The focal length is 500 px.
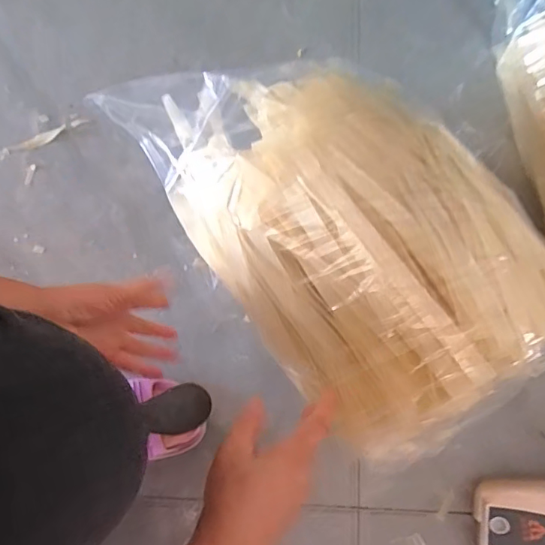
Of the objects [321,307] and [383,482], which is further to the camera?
[383,482]

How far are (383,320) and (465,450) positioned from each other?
31.3 centimetres

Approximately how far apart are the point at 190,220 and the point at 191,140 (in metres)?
0.08

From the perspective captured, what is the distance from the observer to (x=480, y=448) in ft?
2.05

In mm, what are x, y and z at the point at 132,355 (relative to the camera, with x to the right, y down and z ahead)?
(-150, 89, 524)

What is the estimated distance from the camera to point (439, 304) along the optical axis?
0.41 meters

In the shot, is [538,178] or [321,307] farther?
[538,178]

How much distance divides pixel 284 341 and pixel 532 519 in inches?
13.84

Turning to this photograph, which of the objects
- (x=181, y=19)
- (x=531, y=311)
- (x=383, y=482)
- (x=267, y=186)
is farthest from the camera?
(x=181, y=19)

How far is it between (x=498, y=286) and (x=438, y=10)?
0.60m

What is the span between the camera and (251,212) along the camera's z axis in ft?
1.53

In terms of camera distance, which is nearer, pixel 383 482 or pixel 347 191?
pixel 347 191

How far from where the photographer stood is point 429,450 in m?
0.42

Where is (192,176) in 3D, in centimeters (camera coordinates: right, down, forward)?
(-8.0, -9.5, 50.5)

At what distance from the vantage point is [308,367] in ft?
1.58

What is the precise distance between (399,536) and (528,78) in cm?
58.3

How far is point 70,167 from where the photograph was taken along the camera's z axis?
0.70 meters

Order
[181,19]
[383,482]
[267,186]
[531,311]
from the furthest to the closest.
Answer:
[181,19]
[383,482]
[267,186]
[531,311]

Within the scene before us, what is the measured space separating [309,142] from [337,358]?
0.20 metres

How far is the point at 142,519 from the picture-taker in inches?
22.68

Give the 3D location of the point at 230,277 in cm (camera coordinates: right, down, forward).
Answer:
(-4.5, 0.6, 52.5)

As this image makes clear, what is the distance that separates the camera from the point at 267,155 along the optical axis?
0.48 m

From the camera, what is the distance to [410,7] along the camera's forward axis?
2.742 feet
